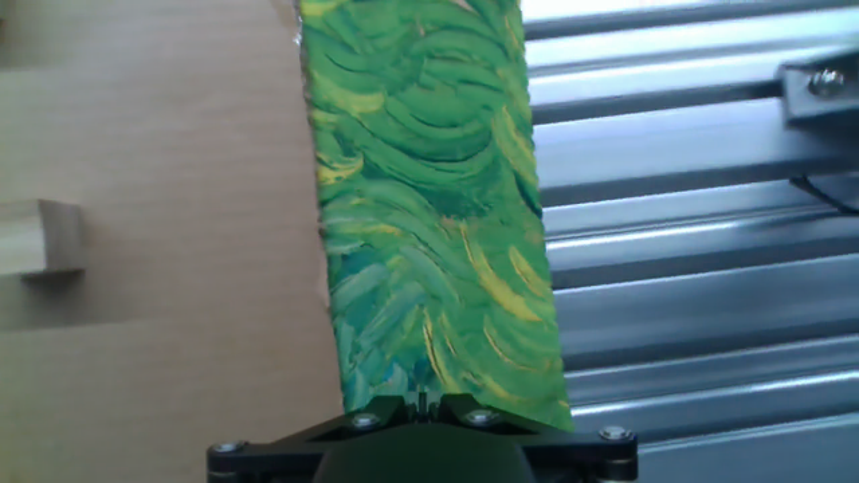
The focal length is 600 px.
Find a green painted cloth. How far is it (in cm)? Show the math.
Pixel: (423, 201)
Opposite edges: (319, 229), (539, 202)
Size in the image = √((539 − 319)² + (229 − 202)²) = 222 px
Physical size ≈ 10.4 cm
Depth = focal length × physical size ÷ size in the image = 600 × 10.4 ÷ 222 = 28.1 cm
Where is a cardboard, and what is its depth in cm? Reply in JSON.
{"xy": [160, 134], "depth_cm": 27.3}
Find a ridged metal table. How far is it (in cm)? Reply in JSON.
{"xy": [698, 269], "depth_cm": 29.1}
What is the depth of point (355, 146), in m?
0.283
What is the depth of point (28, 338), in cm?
27.0
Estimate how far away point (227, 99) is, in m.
0.275
